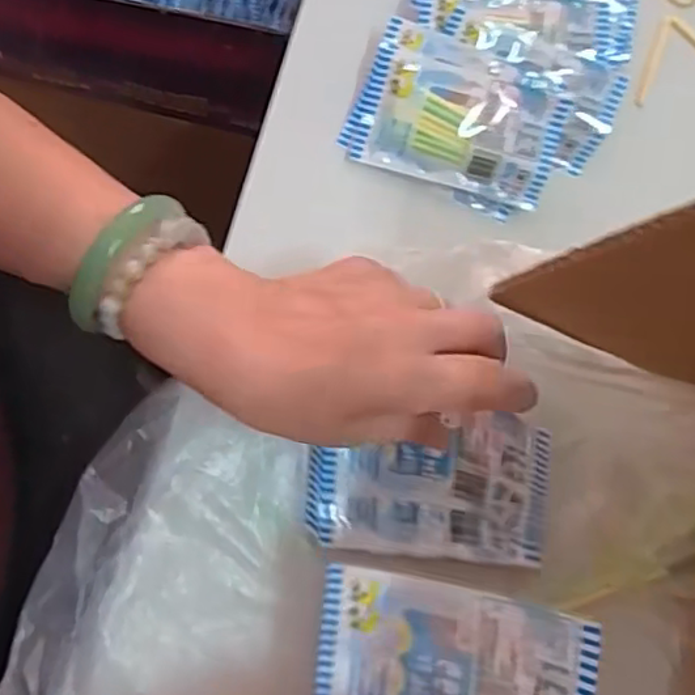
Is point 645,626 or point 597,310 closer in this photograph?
point 597,310

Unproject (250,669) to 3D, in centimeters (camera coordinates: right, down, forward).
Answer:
(-4.8, 14.8, 37.7)

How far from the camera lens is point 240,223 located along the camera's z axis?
1.470 ft

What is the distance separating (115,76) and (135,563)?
15.57 inches

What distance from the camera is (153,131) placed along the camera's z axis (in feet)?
2.15

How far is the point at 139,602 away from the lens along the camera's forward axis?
368mm

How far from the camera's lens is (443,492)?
15.50 inches

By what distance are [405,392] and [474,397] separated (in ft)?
0.09

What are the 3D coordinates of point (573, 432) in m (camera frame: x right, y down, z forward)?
(0.100, 0.036, 0.376)

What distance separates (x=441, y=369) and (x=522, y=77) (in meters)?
0.20

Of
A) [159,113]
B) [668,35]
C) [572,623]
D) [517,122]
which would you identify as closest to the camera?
[572,623]

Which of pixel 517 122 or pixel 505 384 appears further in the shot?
pixel 517 122

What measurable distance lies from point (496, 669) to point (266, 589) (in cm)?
10.6

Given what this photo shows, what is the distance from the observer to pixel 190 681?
0.37 m

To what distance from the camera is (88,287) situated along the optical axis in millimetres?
338

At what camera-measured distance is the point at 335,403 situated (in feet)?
1.07

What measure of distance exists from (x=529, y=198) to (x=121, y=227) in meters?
0.23

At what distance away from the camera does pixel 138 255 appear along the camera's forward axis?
0.32 m

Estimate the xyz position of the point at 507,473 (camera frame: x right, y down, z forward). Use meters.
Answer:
(0.070, 0.054, 0.373)

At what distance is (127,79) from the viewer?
0.57m

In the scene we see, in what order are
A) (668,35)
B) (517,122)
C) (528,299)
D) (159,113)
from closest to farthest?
(528,299) → (517,122) → (668,35) → (159,113)

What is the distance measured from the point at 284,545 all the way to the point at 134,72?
1.263ft
